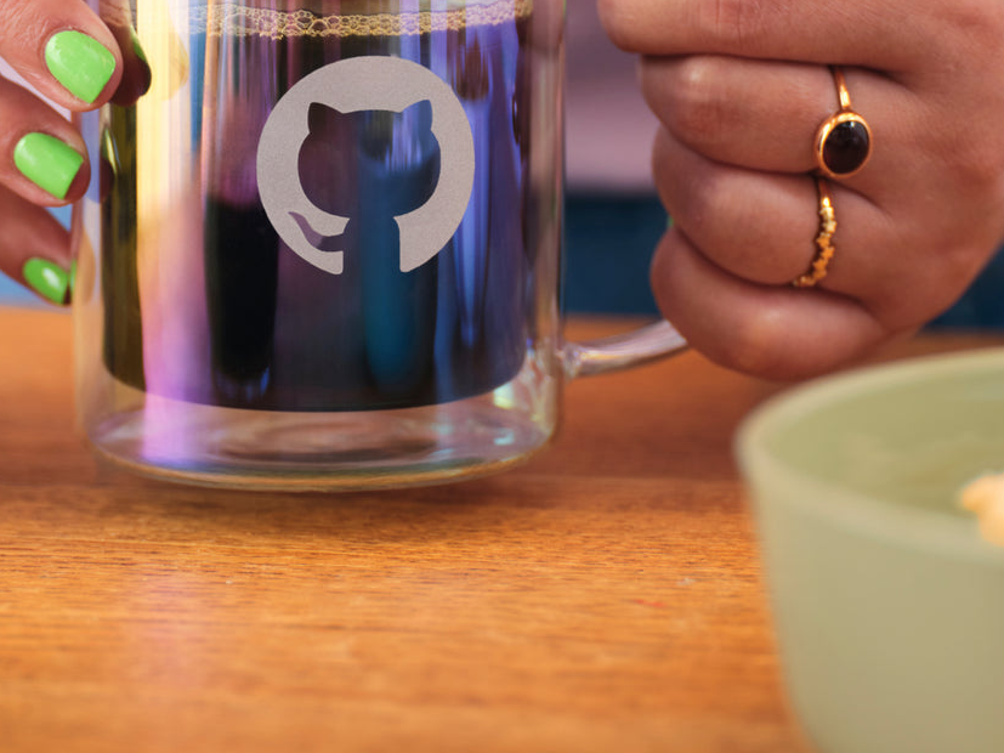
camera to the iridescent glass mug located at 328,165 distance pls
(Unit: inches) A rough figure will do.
18 in
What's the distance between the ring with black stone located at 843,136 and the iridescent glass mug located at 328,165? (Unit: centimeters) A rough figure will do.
11 cm
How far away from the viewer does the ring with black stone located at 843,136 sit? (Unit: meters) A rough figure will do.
0.51 m
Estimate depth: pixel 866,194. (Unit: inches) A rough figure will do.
21 in
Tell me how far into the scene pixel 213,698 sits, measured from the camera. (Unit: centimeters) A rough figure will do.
42 cm
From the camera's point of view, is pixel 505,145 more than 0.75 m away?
No
